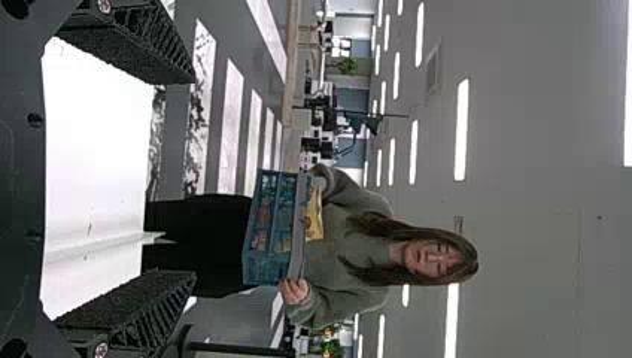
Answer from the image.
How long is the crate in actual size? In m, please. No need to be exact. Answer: Approximately 0.33 metres.
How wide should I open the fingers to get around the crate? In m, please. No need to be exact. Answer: Approximately 0.15 metres.
